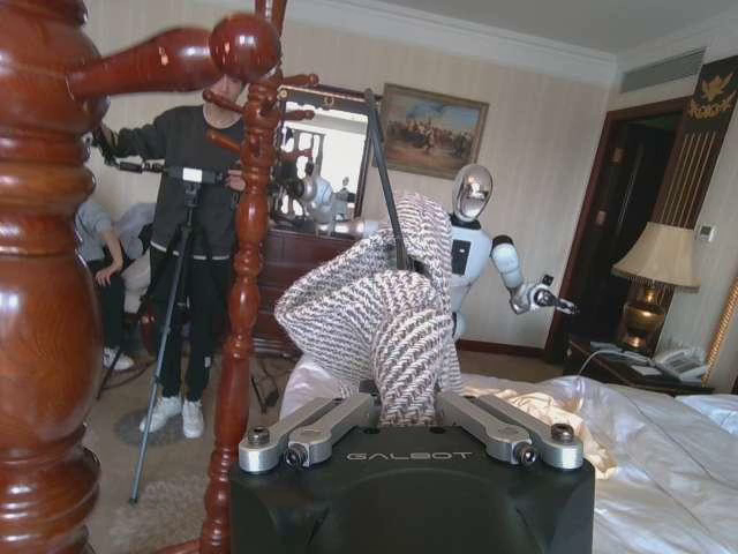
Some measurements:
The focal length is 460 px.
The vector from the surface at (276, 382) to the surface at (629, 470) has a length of 2.04 metres.
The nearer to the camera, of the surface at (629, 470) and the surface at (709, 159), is the surface at (629, 470).
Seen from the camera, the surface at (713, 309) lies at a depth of 2.40 metres.
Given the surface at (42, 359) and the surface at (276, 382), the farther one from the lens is the surface at (276, 382).
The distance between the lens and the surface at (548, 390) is 1.87 metres.
